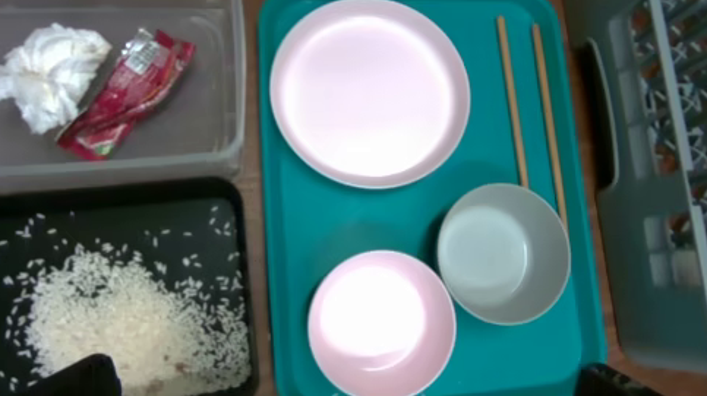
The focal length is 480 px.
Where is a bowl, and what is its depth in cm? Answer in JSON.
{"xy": [381, 316], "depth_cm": 41.8}
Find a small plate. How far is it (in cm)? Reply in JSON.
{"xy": [368, 82], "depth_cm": 45.5}
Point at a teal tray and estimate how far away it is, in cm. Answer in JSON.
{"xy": [514, 364], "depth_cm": 43.9}
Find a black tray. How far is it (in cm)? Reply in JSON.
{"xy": [123, 214], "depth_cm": 41.1}
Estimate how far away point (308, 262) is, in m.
0.427
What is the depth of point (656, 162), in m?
0.411
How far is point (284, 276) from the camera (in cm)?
42.1
